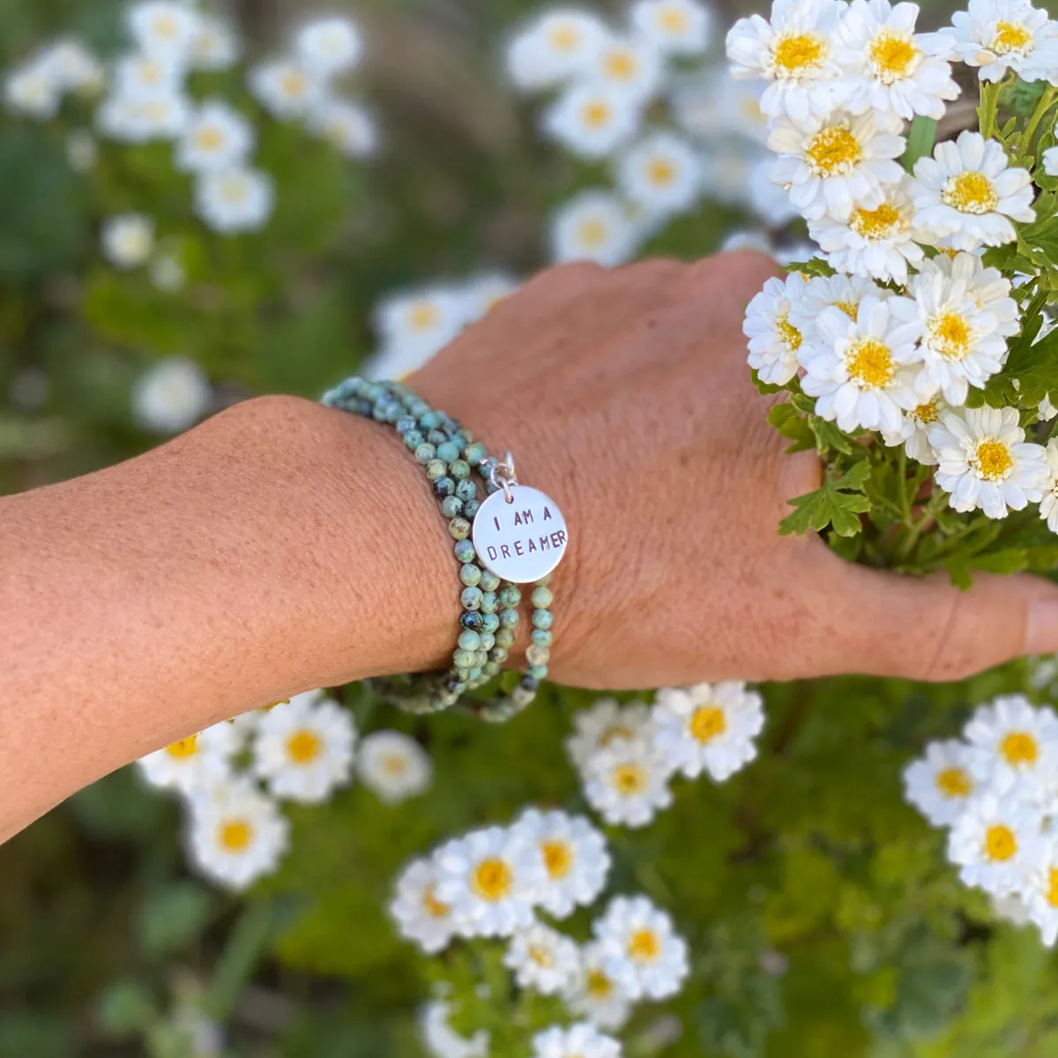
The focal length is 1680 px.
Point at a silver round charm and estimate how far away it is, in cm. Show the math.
Position in the image: (519, 533)
Edge pixels: (502, 488), (538, 580)
Size in pixels = sqrt((538 - 502)^2 + (580 - 488)^2) = 99 px
True size: about 1.9 cm
Distance from the camera = focal length * true size / size in pixels = 1680 * 1.9 / 99 = 32.2 cm
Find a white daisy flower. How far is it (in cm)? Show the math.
Position in the image: (956, 326)
Edge pixels: (940, 254), (964, 402)
Size in pixels = sqrt((964 - 940)^2 + (402 - 254)^2) = 150 px
True size: about 2.5 cm
Distance from the camera = focal length * true size / size in pixels = 1680 * 2.5 / 150 = 28.0 cm
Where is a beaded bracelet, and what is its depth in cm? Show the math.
Position in the image: (472, 555)
Edge pixels: (406, 387), (513, 714)
Size in pixels = sqrt((513 - 406)^2 + (714 - 387)^2) = 344 px
True size: about 6.9 cm
Distance from the camera = focal length * true size / size in pixels = 1680 * 6.9 / 344 = 33.7 cm
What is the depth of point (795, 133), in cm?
28.1
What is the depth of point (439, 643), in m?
0.337
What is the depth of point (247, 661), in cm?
31.2
